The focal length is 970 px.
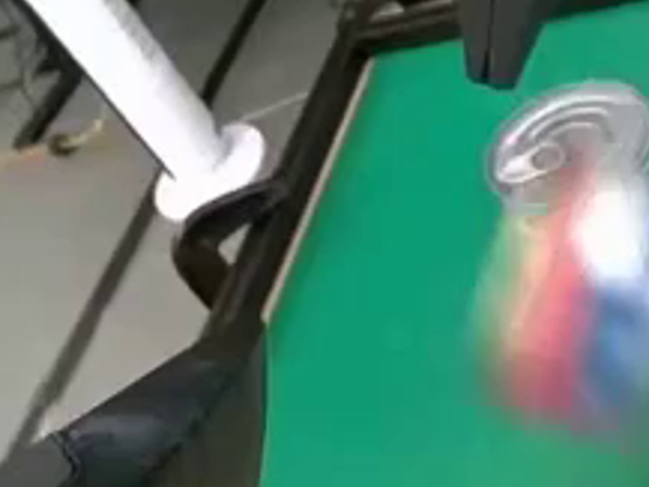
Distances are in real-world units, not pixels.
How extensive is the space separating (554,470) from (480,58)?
225 mm

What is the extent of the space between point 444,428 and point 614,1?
0.298 meters

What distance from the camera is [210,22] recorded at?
8.771ft

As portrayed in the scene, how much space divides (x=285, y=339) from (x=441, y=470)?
0.435 ft

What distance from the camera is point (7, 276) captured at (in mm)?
2271

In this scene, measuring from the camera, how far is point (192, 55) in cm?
259.7

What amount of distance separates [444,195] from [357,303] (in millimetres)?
78

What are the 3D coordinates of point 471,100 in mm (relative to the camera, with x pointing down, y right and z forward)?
(-87, 89, 578)

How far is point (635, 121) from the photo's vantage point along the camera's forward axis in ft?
1.463

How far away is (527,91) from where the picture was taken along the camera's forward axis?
55.8 centimetres

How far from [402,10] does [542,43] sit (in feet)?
0.397

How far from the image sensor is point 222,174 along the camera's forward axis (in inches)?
84.99

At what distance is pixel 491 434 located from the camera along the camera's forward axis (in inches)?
16.45

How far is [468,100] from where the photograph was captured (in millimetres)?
579

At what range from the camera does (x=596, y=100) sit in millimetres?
471

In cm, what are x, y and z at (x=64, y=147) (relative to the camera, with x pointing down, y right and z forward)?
(-25.3, -67.2, 256.7)

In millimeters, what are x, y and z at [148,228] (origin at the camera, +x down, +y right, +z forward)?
(-35, -380, 2149)

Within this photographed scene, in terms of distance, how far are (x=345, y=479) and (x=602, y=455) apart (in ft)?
0.386
